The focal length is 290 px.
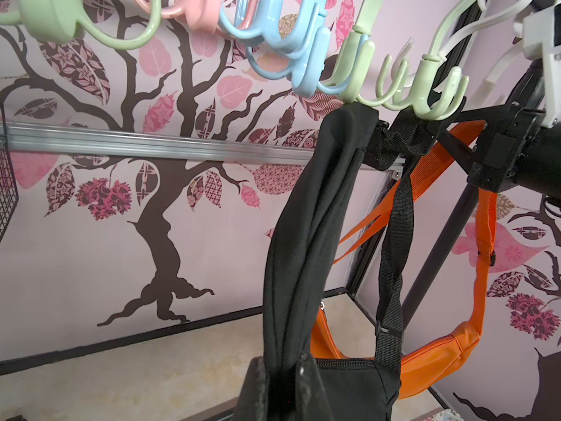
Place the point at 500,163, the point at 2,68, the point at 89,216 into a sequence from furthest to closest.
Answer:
1. the point at 89,216
2. the point at 2,68
3. the point at 500,163

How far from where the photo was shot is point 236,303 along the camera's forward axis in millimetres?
793

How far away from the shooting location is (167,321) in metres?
0.70

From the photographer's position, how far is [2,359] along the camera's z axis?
1.757 feet

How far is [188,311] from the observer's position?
0.72 metres

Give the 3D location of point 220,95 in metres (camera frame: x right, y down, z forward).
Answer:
(-0.107, -0.193, 0.514)

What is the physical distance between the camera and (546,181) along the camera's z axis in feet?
0.82

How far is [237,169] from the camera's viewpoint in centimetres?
61.1

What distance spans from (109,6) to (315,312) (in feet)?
1.55

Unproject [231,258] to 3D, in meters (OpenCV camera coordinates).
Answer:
(-0.123, 0.112, 0.716)

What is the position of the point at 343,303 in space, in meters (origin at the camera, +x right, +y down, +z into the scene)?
(0.198, 0.272, 0.901)

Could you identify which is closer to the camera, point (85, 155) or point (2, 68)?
point (2, 68)

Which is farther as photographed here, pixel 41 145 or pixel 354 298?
pixel 354 298

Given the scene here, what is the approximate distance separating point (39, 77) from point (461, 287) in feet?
2.99

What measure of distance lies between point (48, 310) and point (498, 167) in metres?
0.73

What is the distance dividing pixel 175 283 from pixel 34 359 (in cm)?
28.1

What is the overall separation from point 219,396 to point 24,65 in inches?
23.70

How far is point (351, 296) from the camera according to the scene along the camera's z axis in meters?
0.97

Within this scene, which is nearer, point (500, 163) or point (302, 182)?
point (302, 182)

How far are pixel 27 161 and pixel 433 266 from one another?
0.64 meters

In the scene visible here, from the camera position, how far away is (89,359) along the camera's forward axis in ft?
1.83

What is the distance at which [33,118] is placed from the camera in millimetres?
404

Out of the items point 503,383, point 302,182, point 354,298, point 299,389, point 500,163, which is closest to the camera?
point 299,389
